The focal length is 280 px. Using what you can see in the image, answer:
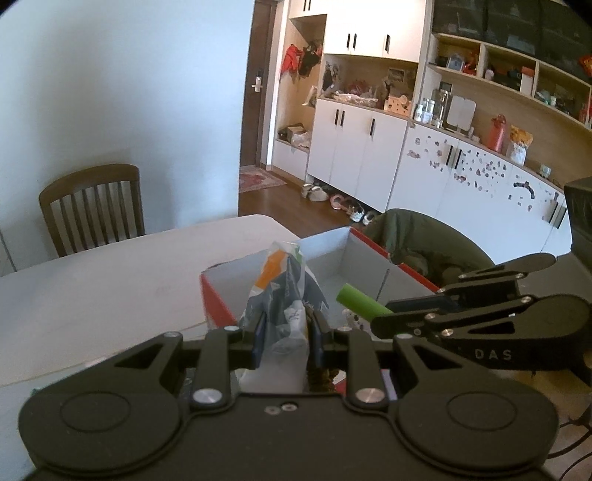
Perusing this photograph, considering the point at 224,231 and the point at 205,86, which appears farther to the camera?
the point at 205,86

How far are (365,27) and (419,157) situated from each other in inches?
46.47

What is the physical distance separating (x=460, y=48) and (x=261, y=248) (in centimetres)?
208.7

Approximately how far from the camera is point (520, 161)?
1.191 meters

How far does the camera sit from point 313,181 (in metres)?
2.737

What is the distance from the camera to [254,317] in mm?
134

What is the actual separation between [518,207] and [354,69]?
192.9cm

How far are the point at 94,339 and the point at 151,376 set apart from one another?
393mm

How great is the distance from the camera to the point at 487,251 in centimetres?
150.4

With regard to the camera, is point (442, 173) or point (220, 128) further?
point (442, 173)

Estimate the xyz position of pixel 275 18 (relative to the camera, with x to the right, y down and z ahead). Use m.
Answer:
(-0.172, -2.580, 2.226)

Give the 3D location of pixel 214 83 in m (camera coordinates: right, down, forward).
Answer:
(-0.350, -0.770, 1.056)

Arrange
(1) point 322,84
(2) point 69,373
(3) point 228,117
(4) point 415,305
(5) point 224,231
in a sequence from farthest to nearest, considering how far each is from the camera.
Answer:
(1) point 322,84, (3) point 228,117, (5) point 224,231, (2) point 69,373, (4) point 415,305

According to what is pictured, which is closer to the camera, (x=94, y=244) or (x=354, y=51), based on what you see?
(x=94, y=244)

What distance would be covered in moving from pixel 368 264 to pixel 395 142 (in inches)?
68.43

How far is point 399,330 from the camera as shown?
17.3 cm

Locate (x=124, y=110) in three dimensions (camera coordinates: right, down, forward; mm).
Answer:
(-691, -587, 878)

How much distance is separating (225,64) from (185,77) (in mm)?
201

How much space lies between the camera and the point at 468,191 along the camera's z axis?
1511 millimetres

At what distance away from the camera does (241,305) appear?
1.360ft

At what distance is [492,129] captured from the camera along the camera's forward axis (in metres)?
1.337

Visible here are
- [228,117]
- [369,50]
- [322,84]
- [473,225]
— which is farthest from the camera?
[322,84]

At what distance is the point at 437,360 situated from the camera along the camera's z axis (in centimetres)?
7.8
